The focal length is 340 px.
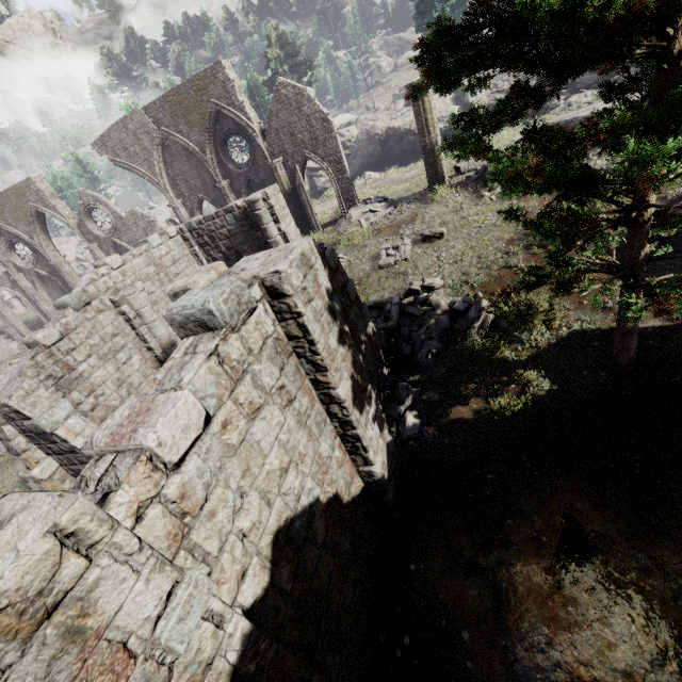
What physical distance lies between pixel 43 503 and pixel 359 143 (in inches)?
1352

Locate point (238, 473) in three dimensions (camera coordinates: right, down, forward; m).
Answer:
(-1.06, 1.37, 3.52)

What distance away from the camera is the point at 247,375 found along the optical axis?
3900 millimetres

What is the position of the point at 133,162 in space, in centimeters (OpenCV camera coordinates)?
(-1303, -1122, 2144)

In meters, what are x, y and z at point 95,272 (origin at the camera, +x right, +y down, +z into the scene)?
(-8.61, -2.41, 11.95)

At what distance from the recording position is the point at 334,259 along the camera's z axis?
23.1 feet

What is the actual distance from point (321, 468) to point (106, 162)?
3236 inches

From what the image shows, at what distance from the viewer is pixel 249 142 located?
1920cm

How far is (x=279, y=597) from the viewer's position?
3828mm

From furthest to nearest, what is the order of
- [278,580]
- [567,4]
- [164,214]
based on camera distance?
[164,214]
[278,580]
[567,4]

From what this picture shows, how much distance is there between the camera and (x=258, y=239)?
15.4 meters

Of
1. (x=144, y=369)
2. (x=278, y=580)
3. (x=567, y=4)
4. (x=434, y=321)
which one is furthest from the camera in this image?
(x=144, y=369)

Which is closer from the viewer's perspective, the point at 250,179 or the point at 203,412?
the point at 203,412

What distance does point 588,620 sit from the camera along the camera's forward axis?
5.12 meters

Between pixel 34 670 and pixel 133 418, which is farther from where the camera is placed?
pixel 133 418

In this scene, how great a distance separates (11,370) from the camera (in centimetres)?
2378

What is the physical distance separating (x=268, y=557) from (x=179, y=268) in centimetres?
1463

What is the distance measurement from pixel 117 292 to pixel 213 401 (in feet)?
38.4

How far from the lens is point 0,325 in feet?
125

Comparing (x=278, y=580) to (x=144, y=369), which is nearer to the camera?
(x=278, y=580)

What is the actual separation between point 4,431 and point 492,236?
649 inches

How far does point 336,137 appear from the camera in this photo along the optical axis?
1791cm

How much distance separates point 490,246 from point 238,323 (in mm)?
11425
